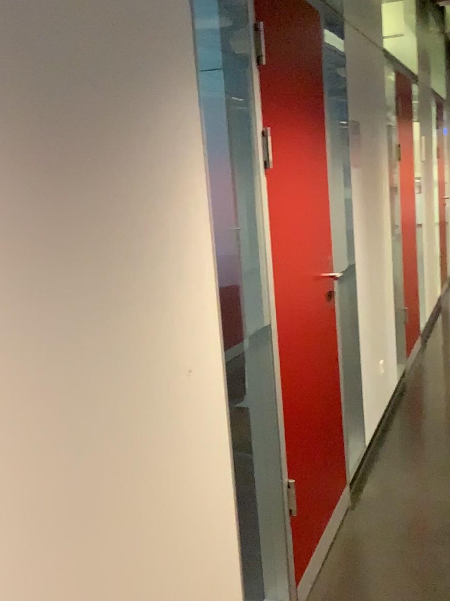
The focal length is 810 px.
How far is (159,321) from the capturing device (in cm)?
175

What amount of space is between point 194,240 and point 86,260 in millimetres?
570

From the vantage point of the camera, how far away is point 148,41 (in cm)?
173

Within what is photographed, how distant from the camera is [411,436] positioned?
445 centimetres

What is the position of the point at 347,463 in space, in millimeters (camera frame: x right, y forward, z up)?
(563, 3713, -750)

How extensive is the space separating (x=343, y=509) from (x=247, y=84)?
6.25 ft

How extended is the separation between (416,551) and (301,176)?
1.50m

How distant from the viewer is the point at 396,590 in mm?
2830

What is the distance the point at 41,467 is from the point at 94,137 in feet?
1.95

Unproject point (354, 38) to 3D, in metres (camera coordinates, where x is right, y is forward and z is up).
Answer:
(0.64, 4.04, 1.29)

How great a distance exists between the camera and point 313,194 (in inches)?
127

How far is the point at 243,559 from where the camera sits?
247 centimetres

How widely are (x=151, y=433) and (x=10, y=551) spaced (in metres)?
0.52

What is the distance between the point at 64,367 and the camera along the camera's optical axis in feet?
4.52

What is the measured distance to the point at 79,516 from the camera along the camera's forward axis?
141 cm

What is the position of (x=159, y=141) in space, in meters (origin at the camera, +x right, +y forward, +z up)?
(-0.14, 1.77, 0.34)

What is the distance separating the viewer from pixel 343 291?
3671 millimetres
